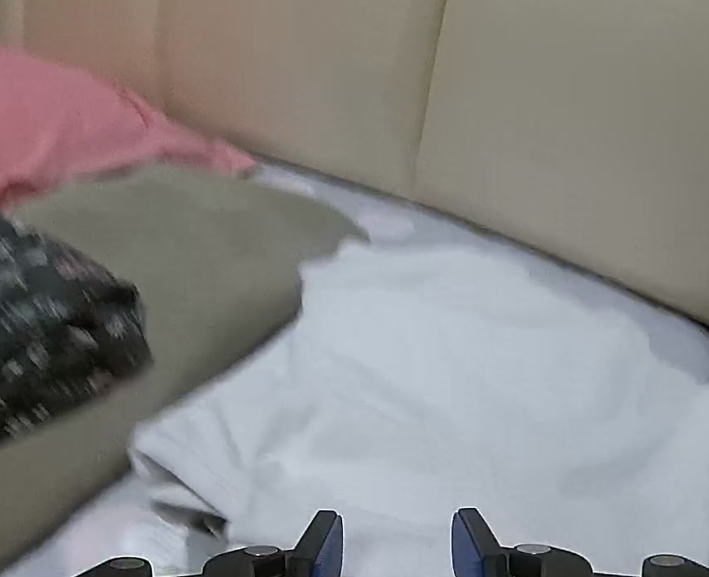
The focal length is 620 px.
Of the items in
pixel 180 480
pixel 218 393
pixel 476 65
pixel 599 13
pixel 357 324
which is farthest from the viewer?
pixel 476 65

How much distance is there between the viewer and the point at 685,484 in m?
0.25

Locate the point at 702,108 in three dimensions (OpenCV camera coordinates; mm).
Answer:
(326, -187, 515)

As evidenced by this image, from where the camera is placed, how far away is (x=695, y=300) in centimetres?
59.4

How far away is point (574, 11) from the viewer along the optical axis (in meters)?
0.54

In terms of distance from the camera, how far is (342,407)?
25.8cm

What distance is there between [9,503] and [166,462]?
14.2 cm

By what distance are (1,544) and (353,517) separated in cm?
20.8

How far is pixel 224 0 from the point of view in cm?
74.0

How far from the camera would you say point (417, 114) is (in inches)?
26.64

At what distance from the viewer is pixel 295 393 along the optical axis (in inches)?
10.43

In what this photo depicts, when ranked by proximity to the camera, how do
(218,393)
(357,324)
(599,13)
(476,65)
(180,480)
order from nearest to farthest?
(180,480), (218,393), (357,324), (599,13), (476,65)

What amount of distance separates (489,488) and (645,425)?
10.2cm

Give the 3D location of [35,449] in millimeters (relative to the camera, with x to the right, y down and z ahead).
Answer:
(-188, 87, 320)

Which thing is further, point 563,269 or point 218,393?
point 563,269

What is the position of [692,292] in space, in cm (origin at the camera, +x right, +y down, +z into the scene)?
(35.7, -0.6, 59.3)

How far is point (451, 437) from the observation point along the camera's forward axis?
24.9 cm

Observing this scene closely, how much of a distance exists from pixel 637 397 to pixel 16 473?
34.1cm

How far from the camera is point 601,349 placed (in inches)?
12.12

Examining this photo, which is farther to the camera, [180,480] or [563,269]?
[563,269]

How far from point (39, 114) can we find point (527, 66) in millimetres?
530

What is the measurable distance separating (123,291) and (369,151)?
41.2 cm

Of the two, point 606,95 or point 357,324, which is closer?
point 357,324
